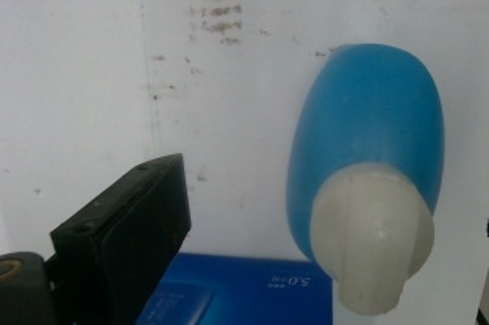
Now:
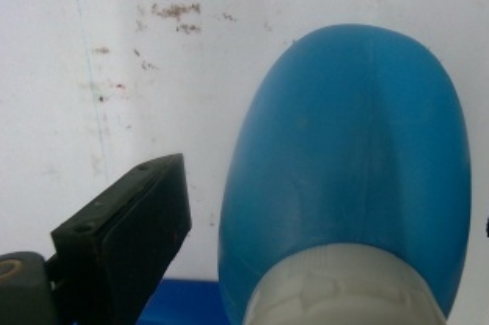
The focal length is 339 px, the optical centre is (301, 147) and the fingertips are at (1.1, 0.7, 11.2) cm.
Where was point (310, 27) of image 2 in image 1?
[330, 42]
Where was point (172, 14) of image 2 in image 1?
[218, 30]
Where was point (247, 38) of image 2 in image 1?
[279, 49]
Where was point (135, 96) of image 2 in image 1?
[183, 95]
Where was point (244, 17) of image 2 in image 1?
[277, 33]
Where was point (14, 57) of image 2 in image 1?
[86, 62]
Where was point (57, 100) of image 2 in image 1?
[118, 98]
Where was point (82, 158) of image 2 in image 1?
[135, 147]
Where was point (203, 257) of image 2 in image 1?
[236, 235]
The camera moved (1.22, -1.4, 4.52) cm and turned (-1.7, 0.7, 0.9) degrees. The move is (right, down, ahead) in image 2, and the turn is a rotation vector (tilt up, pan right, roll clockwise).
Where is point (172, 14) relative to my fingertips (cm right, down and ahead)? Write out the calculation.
Match in image 1: (218, 30)
Lens distortion: small
Without the rotation = (218, 30) rotated by (1.7, -0.7, -0.9) degrees = (211, 20)
Parallax in x = 211 - 172 = 39 px
Pixels from centre = 211 - 301 = -90 px
Depth = (focal length * move right - pixels from centre * move ahead) / parallax = (339 * 1.22 - (-90) * 4.52) / 39 = (413.58 - (-406.8)) / 39 = 820.38 / 39 = 21.0 cm
Right of the camera = (x - centre x) * depth / focal length = (172 - 301) * 21.0 / 339 = -8.0 cm
Down from the camera = (y - centre y) * depth / focal length = (14 - 147) * 21.0 / 339 = -8.2 cm
Offset = (right, down, depth) - fingertips = (-8.0, -8.2, 21.0) - (1.1, 0.7, 11.2) = (-9.1, -8.9, 9.8) cm
If I closed now, would that point be between the fingertips? no
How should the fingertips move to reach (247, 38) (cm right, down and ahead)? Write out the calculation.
Match in image 1: (279, 49)
Lens distortion: small
Without the rotation = (279, 49) rotated by (1.7, -0.7, -0.9) degrees = (273, 38)
Parallax in x = 273 - 247 = 26 px
Pixels from centre = 273 - 301 = -28 px
Depth = (focal length * move right - pixels from centre * move ahead) / parallax = (339 * 1.22 - (-28) * 4.52) / 26 = (413.58 - (-126.56)) / 26 = 540.14 / 26 = 20.8 cm
Right of the camera = (x - centre x) * depth / focal length = (247 - 301) * 20.8 / 339 = -3.3 cm
Down from the camera = (y - centre y) * depth / focal length = (38 - 147) * 20.8 / 339 = -6.7 cm
Offset = (right, down, depth) - fingertips = (-3.3, -6.7, 20.8) - (1.1, 0.7, 11.2) = (-4.4, -7.4, 9.6) cm
If I closed now, would that point be between the fingertips? no
